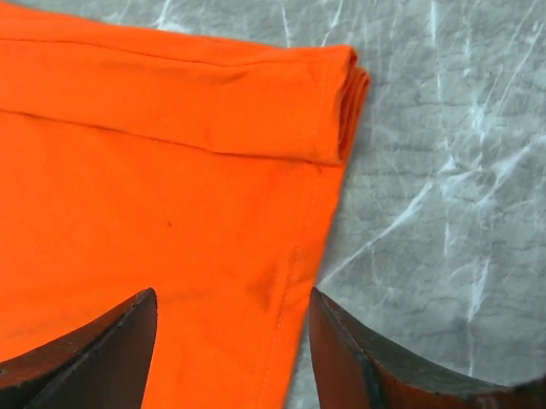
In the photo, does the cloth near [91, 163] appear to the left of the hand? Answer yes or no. Yes
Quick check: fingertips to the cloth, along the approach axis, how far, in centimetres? 11.2 cm
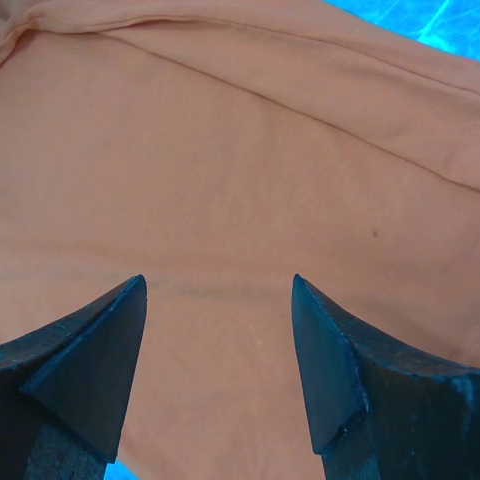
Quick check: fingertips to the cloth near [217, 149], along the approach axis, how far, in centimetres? 12.7 cm
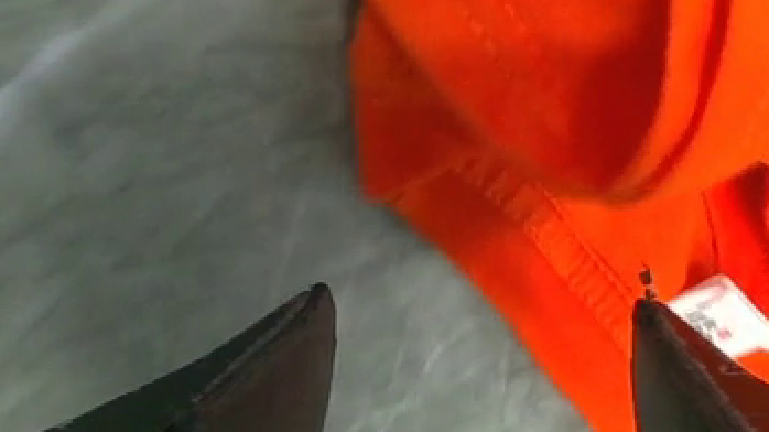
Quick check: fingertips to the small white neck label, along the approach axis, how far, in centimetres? 3.9 cm
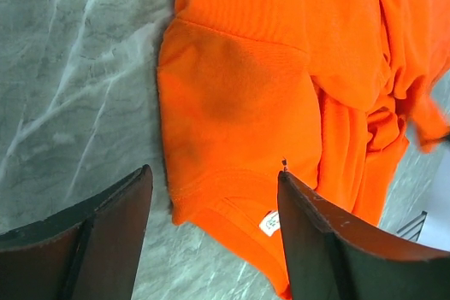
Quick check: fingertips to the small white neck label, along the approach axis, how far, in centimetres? 4.1 cm
